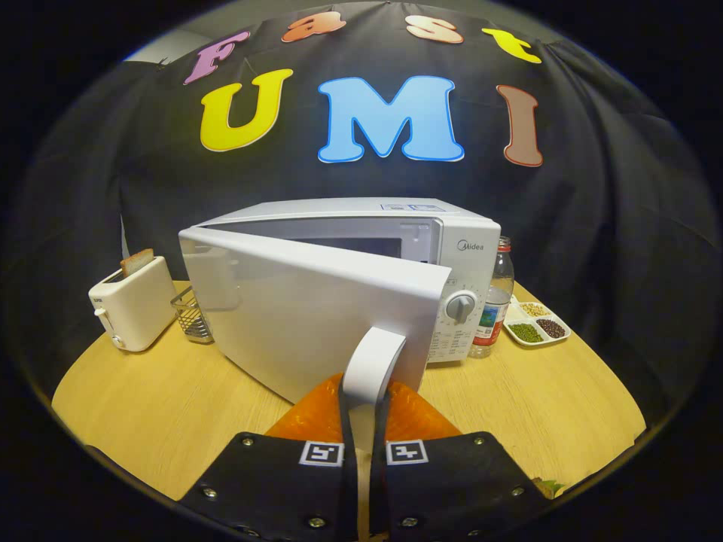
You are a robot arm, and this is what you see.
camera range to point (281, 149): 542 millimeters
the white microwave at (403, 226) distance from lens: 256 millimeters
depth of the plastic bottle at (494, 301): 303 millimeters
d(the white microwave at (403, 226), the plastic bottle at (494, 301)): 178 millimeters
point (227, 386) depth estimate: 279 millimeters
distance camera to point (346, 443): 69 millimeters
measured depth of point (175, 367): 313 millimeters
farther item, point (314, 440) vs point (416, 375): point (416, 375)
